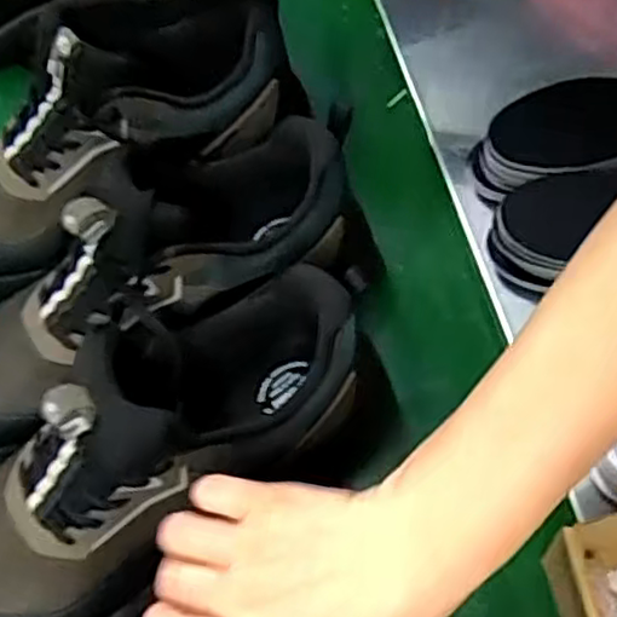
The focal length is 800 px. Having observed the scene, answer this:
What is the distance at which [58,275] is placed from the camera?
519mm

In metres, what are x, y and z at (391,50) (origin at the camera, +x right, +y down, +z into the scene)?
(0.071, -0.220, 0.686)

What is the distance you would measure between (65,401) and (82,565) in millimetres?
129

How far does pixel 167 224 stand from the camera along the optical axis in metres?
0.457

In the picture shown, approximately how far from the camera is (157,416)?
0.389m

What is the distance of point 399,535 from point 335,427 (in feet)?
0.558

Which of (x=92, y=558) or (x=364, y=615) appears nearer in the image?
(x=364, y=615)

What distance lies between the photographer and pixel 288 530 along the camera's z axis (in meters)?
0.334

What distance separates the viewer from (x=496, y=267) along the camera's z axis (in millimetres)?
551

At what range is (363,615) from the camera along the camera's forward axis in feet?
1.048

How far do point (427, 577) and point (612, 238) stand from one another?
15.1 centimetres

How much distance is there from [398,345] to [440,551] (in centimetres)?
26.0

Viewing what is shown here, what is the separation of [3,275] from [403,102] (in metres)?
0.343

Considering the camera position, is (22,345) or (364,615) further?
(22,345)

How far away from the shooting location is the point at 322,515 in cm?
33.2

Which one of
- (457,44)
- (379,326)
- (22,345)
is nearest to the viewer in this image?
(22,345)

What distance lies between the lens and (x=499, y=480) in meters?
0.307

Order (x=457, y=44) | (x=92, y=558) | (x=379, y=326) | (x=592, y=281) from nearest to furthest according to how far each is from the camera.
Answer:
(x=592, y=281) < (x=92, y=558) < (x=379, y=326) < (x=457, y=44)

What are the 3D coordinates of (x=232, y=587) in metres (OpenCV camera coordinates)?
(-0.031, 0.116, 0.333)

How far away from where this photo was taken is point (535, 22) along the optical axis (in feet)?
2.229

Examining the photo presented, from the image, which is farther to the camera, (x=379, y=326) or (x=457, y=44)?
(x=457, y=44)

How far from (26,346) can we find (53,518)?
117 millimetres

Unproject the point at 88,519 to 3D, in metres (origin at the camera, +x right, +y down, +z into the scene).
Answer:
(-0.119, 0.115, 0.441)
